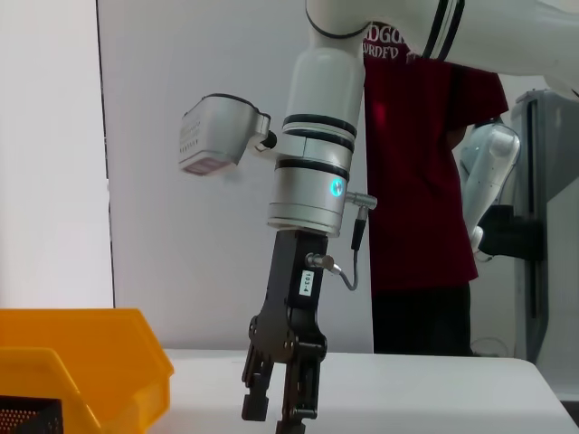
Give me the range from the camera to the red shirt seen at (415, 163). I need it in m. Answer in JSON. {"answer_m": 0.977}
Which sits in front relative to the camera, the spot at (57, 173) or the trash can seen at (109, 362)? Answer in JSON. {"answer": "trash can seen at (109, 362)"}
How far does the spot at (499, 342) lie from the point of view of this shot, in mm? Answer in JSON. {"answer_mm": 2013}
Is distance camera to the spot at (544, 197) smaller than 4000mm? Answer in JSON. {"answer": true}
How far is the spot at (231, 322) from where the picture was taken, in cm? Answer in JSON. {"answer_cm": 84.1}
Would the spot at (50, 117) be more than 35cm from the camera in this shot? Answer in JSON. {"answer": true}
